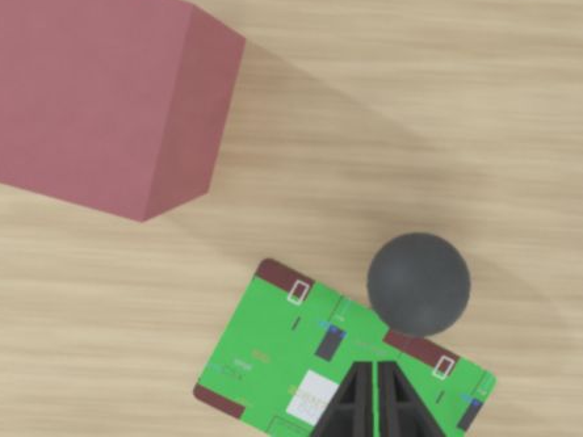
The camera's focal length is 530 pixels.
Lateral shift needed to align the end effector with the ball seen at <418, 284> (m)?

Right 0.011 metres

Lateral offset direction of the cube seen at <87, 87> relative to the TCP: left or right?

Left

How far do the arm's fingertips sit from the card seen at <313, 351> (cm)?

2.8 centimetres

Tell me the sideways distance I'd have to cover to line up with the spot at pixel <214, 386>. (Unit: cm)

Left 5.2 centimetres

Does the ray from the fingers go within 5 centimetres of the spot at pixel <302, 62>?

No

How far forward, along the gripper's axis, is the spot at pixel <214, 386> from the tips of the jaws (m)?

0.020 metres

